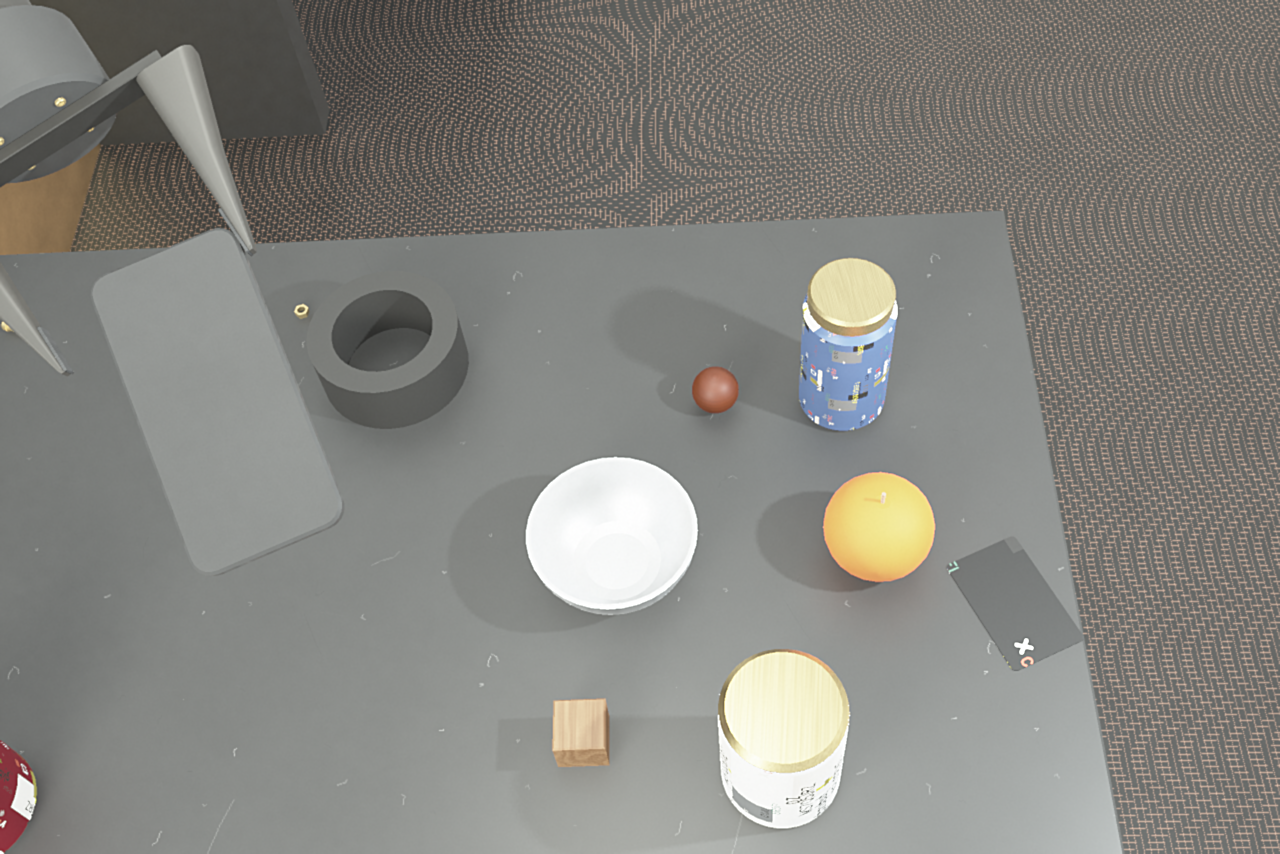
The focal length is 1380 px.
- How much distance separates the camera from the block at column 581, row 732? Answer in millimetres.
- I'd estimate 857 millimetres.
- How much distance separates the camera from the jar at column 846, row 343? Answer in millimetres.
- I'd estimate 909 millimetres.
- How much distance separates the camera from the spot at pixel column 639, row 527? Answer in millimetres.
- I'd estimate 965 millimetres.
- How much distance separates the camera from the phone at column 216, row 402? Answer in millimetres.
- I'd estimate 637 millimetres.
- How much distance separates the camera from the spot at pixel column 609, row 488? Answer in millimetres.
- I'd estimate 962 millimetres.
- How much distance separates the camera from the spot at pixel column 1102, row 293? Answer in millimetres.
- I'd estimate 2177 millimetres.
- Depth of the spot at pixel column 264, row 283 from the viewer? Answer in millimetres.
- I'd estimate 1117 millimetres.
